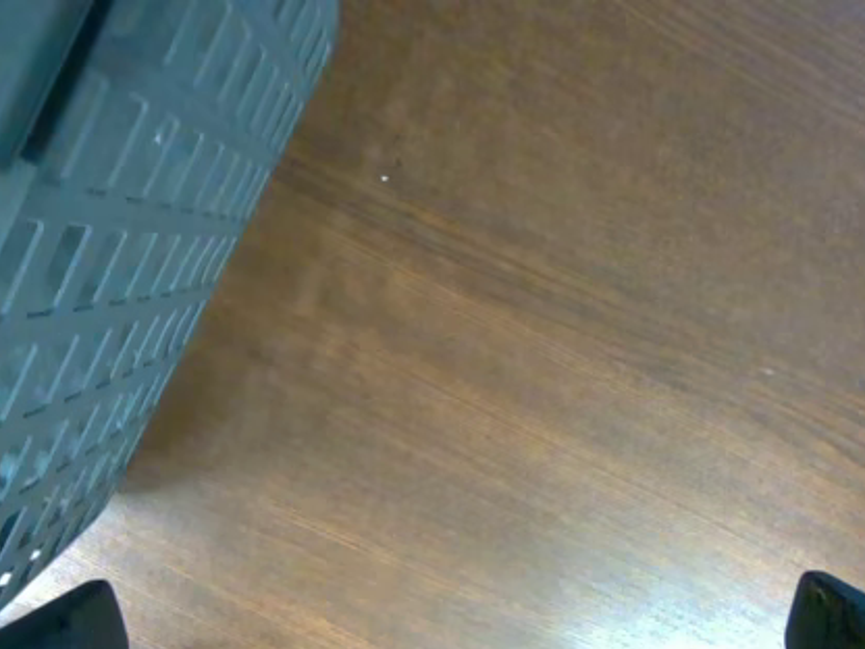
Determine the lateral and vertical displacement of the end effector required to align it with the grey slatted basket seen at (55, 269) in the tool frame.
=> Approximately 0.110 m to the left and 0.018 m up.
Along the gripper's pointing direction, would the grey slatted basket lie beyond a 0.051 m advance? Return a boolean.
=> True
